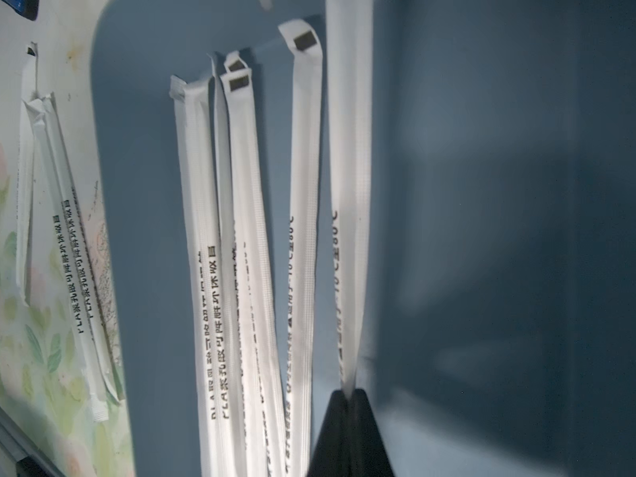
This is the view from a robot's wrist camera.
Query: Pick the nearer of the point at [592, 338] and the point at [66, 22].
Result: The point at [592, 338].
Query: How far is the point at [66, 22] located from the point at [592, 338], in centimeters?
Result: 35.8 centimeters.
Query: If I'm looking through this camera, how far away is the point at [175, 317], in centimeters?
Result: 15.0 centimeters.
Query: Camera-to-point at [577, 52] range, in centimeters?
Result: 7.1 centimeters.
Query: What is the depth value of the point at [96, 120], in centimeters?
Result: 12.8 centimeters.
